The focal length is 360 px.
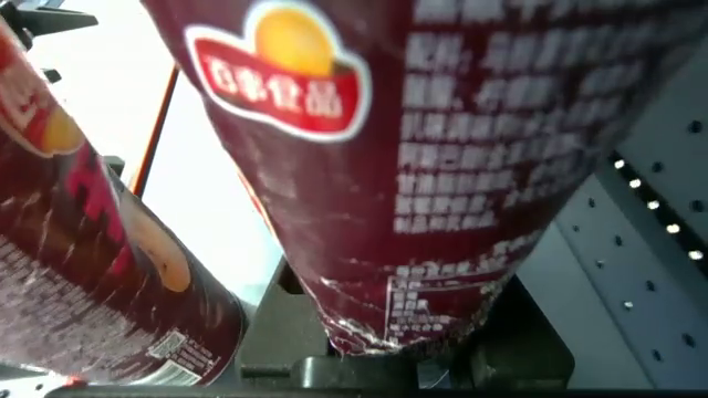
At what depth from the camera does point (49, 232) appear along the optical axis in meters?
0.091

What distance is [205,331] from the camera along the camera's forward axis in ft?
0.555

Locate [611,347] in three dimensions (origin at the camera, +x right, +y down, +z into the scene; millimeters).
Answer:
(135, 78, 187)

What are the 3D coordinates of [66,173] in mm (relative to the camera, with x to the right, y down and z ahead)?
(-76, -7, 96)

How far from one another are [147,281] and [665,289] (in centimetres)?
21.8

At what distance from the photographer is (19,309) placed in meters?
0.093

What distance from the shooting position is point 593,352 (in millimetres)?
187

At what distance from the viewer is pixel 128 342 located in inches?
5.08

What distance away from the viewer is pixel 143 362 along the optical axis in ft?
0.462

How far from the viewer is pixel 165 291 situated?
0.454 ft

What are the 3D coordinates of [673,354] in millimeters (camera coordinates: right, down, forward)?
(145, 70, 163)

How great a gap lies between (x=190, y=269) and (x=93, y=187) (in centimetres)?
6.6

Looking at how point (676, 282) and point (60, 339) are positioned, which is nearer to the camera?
point (60, 339)

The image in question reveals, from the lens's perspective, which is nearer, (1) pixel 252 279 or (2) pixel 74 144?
(2) pixel 74 144

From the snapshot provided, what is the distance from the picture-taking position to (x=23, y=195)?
8.4 cm

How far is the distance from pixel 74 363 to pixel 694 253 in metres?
0.248

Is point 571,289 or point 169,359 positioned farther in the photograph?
point 571,289

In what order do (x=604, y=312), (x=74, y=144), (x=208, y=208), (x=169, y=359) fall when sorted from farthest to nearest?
(x=208, y=208)
(x=604, y=312)
(x=169, y=359)
(x=74, y=144)

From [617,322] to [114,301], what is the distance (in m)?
0.234

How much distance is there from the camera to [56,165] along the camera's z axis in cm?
9.3

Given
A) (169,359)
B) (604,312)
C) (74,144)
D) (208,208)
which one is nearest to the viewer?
(74,144)

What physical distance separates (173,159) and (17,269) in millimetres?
235

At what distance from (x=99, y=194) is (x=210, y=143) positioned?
22.1 centimetres
